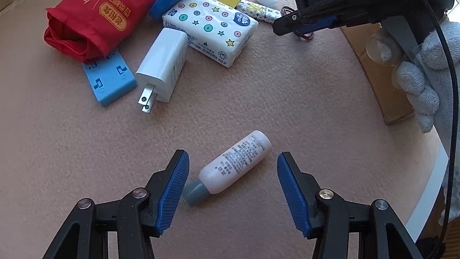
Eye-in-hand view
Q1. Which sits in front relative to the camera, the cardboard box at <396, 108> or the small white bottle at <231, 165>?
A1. the small white bottle

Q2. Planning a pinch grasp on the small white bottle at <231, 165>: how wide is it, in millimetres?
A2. roughly 20 millimetres

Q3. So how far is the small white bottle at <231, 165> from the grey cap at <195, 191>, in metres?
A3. roughly 0.030 metres

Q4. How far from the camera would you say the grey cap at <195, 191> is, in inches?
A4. roughly 4.7 inches

